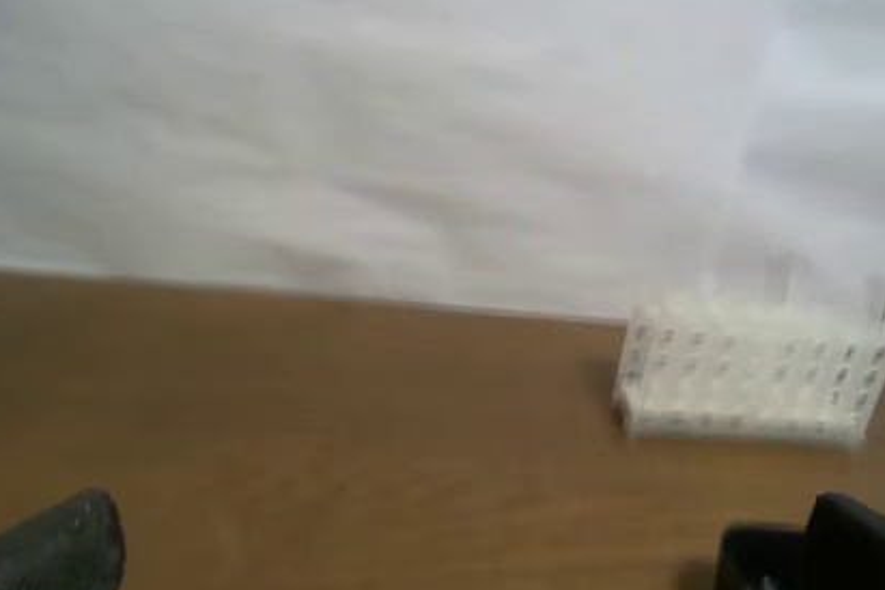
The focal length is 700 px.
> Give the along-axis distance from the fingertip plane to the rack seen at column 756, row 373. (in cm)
33.9
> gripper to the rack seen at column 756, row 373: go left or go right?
right
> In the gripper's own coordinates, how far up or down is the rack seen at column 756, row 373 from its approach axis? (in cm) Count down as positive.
20.0
